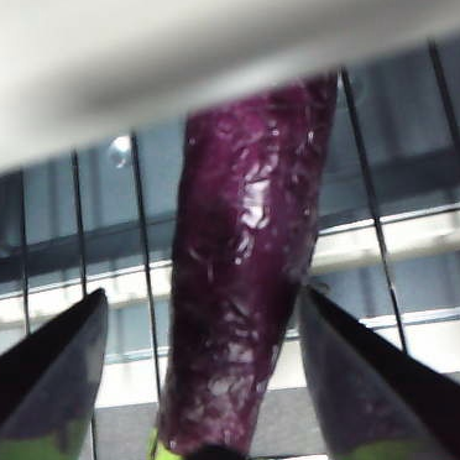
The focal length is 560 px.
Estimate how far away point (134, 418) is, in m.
0.24
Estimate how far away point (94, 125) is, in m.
0.10
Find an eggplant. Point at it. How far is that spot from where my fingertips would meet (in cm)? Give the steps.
Where the fingertips would meet: at (207, 301), depth ≈ 13.4 cm
Eggplant: at (256, 149), depth ≈ 11.2 cm
Ahead = object depth − fingertip depth = 11.2 − 13.4 = -2.2 cm
Right of the fingertips ≈ 1.0 cm
Down from the fingertips ≈ -3.5 cm
Total distance = √(ahead² + right² + down²) = √((-2.2)² + 1.0² + (-3.5)²) = 4.3 cm
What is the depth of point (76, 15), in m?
0.08
